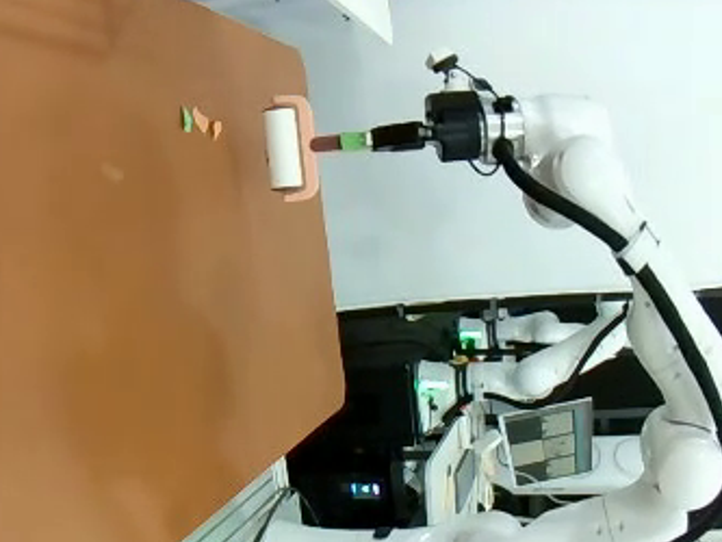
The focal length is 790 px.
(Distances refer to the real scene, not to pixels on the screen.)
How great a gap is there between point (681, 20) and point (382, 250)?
101.2 centimetres

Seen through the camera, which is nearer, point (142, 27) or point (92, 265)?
point (92, 265)

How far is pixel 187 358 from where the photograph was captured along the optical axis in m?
0.800

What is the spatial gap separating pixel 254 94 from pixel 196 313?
0.358m

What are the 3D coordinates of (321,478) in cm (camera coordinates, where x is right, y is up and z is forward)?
(-12.0, -66.1, 245.4)

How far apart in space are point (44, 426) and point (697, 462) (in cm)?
72.8

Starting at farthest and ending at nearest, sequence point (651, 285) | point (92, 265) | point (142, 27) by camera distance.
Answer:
point (651, 285), point (142, 27), point (92, 265)

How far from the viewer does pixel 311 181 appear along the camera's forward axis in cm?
100.7

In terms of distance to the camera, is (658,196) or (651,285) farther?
(658,196)

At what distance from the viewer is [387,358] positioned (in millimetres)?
2284

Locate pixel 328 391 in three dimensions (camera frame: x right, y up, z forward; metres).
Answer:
(-0.050, -0.189, 1.226)

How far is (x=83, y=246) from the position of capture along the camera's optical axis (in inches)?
25.21

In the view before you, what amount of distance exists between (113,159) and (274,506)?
684 millimetres

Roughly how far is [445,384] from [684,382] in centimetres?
160.7

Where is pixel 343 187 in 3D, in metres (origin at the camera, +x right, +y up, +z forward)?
(-0.044, 0.224, 2.102)

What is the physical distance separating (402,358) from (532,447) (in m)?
1.224

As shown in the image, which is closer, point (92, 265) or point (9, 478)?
point (9, 478)

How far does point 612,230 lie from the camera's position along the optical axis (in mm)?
870

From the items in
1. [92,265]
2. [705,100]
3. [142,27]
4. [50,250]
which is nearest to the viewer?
[50,250]

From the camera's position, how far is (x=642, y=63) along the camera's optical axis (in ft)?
6.249

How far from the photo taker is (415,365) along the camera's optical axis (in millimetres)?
2254

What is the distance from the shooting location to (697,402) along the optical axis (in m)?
0.870

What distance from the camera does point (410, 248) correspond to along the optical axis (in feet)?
6.881
